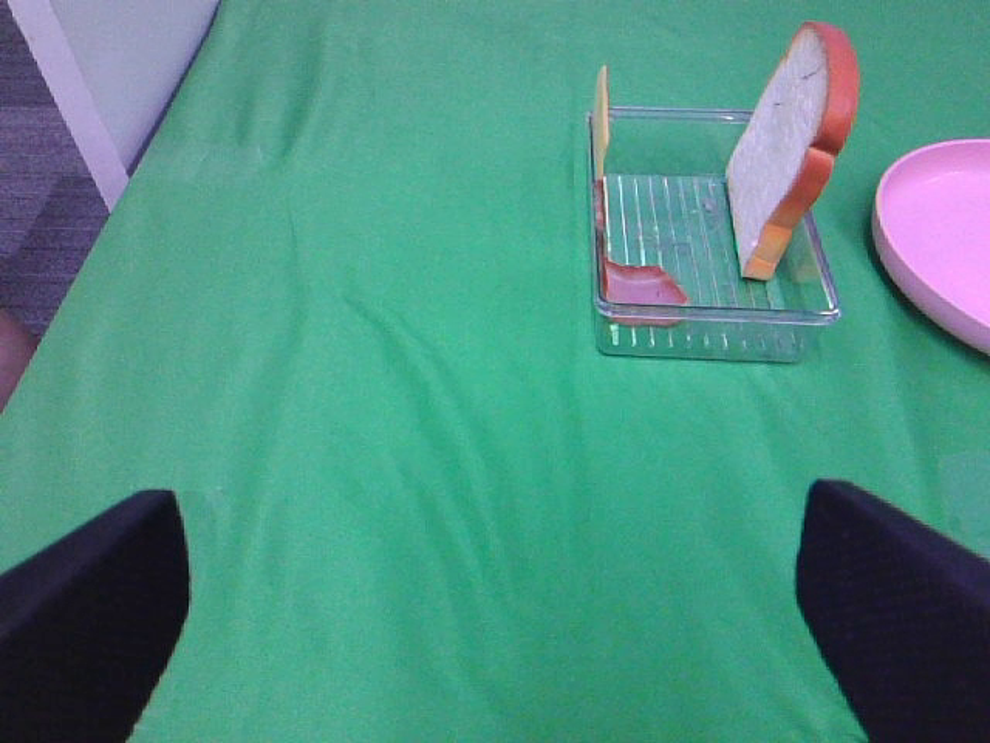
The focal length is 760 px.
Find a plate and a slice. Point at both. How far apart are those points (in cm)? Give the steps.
Plate: pixel (933, 194), depth: about 54.5 cm
Slice: pixel (781, 161), depth: about 45.9 cm
Offset across the image: about 13.9 cm
Depth offset = 54.5 - 45.9 = 8.6 cm
Total distance = sqrt(offset across the image^2 + depth offset^2) = sqrt(13.9^2 + 8.6^2) = 16.3 cm
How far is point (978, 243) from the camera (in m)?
0.518
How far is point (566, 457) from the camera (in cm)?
41.3
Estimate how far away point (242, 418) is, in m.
0.426
